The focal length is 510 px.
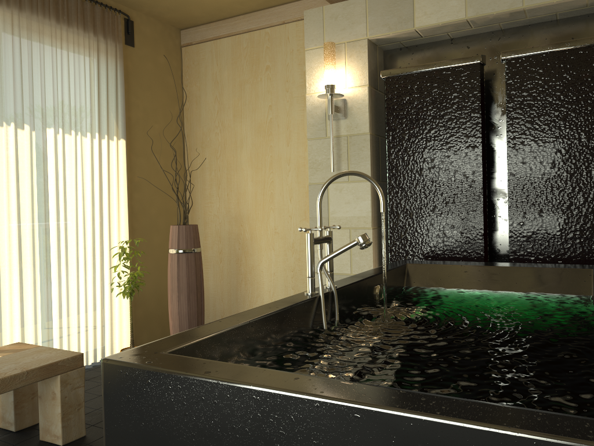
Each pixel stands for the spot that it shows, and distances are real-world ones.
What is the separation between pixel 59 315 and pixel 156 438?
266cm

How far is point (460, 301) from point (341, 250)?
0.73m

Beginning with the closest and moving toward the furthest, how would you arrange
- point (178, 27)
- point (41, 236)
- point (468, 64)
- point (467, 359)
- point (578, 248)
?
point (467, 359), point (578, 248), point (468, 64), point (41, 236), point (178, 27)

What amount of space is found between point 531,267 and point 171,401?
2.03 meters

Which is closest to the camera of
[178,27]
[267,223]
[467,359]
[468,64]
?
[467,359]

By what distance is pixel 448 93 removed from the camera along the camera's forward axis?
10.2ft

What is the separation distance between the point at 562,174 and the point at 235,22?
277 centimetres

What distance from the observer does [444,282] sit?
8.75 feet

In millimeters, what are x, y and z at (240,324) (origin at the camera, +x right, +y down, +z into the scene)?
(-159, 308, 1447)

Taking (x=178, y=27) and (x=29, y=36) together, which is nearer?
(x=29, y=36)

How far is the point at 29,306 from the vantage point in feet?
10.5

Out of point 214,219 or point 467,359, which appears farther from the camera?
point 214,219

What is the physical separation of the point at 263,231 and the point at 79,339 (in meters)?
1.55

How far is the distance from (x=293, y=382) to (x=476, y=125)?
2489 mm

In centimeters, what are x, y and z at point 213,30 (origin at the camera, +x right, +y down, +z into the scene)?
(-70, -156, 434)

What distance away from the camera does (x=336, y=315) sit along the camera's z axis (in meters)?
1.96

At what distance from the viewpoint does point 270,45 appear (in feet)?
13.4

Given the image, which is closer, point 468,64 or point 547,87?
point 547,87

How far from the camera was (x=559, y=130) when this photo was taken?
2828 millimetres

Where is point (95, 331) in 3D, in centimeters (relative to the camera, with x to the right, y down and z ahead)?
(-142, 82, 363)

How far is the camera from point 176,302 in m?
3.40

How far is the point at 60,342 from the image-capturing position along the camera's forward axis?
134 inches

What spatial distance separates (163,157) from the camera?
430 cm
